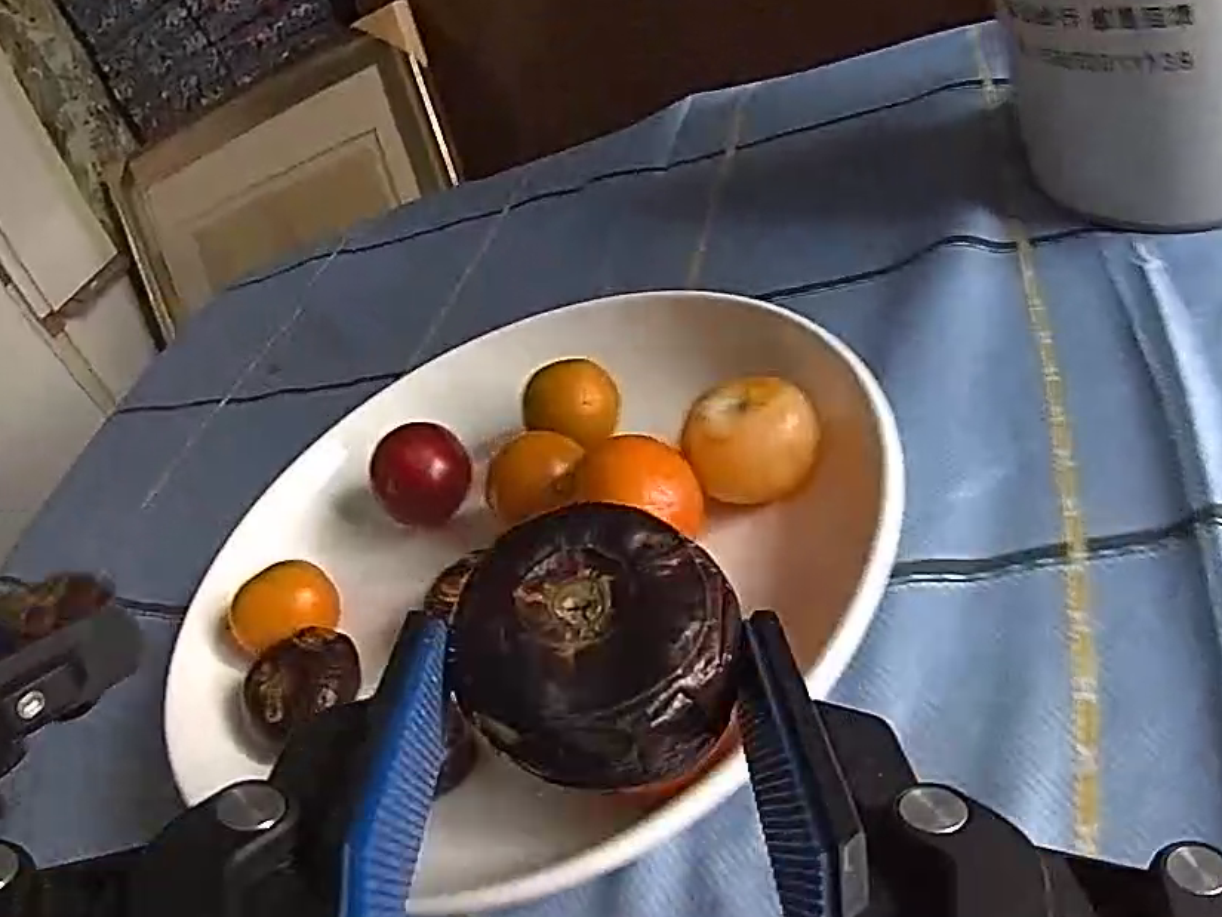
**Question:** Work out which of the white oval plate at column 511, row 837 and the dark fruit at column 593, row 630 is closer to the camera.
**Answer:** the dark fruit

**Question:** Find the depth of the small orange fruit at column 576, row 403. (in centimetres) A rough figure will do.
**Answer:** roughly 32 cm

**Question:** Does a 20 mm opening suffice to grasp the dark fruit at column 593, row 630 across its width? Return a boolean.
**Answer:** false

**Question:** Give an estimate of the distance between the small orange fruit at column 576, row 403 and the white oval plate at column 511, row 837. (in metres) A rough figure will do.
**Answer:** roughly 0.15 m

